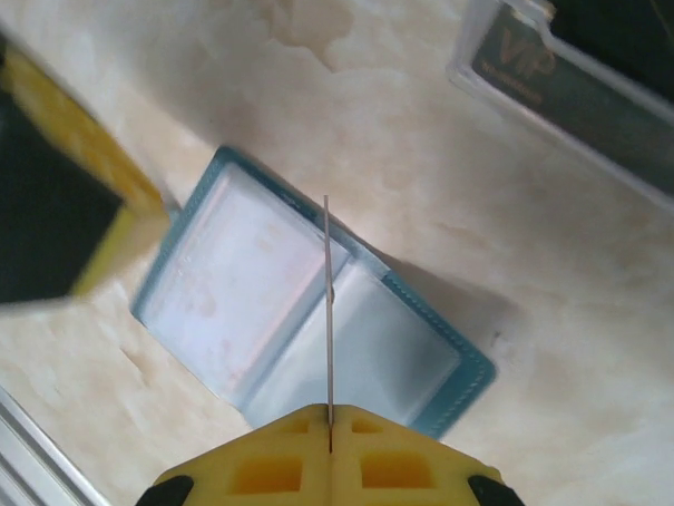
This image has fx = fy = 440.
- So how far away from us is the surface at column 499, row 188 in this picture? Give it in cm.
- About 17.5 centimetres.
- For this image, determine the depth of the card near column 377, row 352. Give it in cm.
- Around 17.8 centimetres.
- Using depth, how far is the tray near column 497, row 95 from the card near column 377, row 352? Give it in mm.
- They're about 112 millimetres apart.
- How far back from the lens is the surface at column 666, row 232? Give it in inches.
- Depth: 6.3 inches.
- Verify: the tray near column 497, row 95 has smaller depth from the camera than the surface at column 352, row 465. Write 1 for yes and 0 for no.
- 0
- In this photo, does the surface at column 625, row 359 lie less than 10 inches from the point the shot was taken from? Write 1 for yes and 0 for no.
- 1
